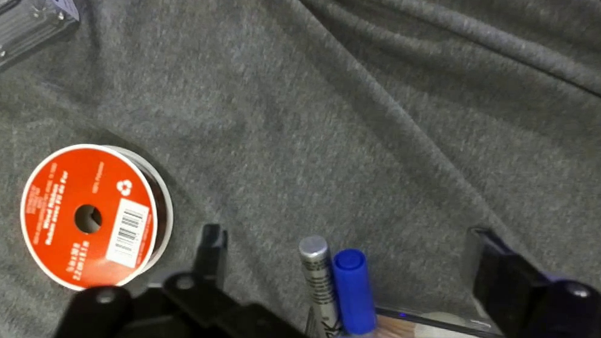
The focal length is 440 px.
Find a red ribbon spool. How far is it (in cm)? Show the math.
Position in the image: (67, 216)
Opposite edges: (21, 224), (172, 206)
Size in pixels = √((172 - 21)² + (224 - 206)²) = 152 px
Physical size ≈ 10.6 cm
Depth = focal length · physical size / size in pixels = 440 · 10.6 / 152 = 30.7 cm
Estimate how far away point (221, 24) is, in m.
0.301
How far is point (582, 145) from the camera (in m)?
0.276
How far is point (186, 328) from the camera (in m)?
0.107
